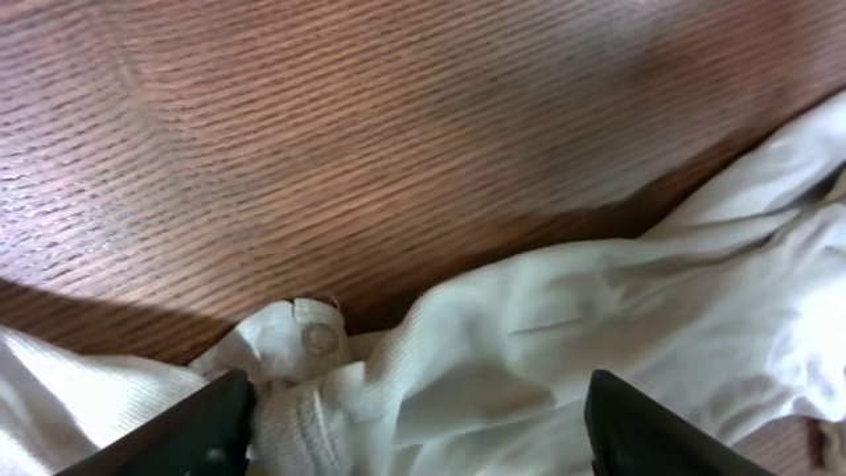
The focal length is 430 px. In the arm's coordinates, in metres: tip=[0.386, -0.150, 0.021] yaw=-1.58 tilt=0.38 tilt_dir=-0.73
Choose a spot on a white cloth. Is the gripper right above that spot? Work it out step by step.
White cloth: pixel (697, 308)
Going straight down, the gripper lands at: (399, 350)
Error right in the image ≈ 0.106 m
Error up in the image ≈ 0.002 m
Image right, in the arm's axes = (cos(yaw), sin(yaw)) = (cos(-1.58), sin(-1.58)) = (-0.009, -1.000)
Image up, in the arm's axes = (-sin(yaw), cos(yaw)) = (1.000, -0.009)
Move = error right * image right + error up * image up = 0.106 * (-0.009, -1.000) + 0.002 * (1.000, -0.009) = (0.001, -0.106) m
Target = tip + move = (0.386, -0.150) + (0.001, -0.106) = (0.387, -0.256) m
Distance to move = sqrt(0.001^2 + (-0.106)^2) = 0.106 m
Lined up (within 0.02 m)? 0.106 >= 0.02, so no
